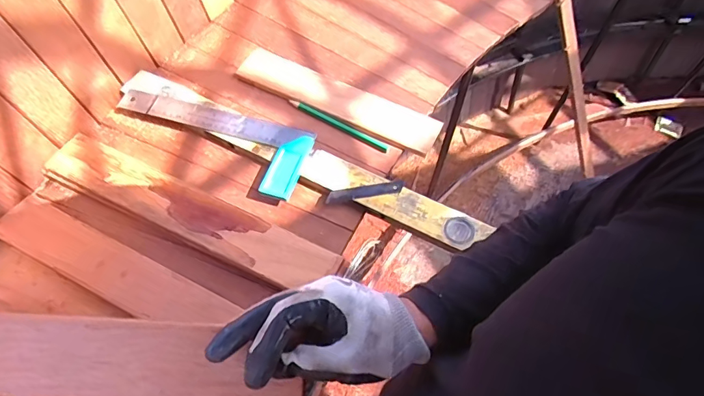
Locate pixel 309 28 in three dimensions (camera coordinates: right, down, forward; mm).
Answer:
(-73, -291, 776)

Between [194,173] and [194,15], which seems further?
[194,15]

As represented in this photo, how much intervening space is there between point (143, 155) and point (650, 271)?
633mm

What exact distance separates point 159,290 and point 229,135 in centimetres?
22.9

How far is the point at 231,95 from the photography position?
70.5 centimetres

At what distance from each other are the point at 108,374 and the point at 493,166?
1452 mm

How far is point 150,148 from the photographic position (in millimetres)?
663

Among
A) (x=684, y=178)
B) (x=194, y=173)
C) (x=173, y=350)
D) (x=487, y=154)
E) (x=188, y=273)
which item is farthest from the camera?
(x=487, y=154)

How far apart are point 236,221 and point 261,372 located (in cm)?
27.1

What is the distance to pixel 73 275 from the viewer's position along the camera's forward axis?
553 millimetres

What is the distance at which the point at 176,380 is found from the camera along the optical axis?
1.186 ft

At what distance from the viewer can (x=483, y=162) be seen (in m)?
1.609

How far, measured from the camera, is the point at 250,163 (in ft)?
2.098

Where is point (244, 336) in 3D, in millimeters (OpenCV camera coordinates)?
(-80, 104, 343)

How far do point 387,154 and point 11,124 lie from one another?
0.485 metres

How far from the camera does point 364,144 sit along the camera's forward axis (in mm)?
650

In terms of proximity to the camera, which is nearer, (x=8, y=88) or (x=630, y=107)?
(x=8, y=88)

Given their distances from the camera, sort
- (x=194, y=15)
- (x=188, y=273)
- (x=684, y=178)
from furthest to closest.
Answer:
(x=194, y=15) → (x=188, y=273) → (x=684, y=178)

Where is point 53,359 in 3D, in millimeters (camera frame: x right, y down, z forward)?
(-242, 131, 376)

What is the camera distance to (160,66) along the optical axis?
2.445ft

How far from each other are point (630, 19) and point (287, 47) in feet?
5.306

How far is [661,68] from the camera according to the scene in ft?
5.946
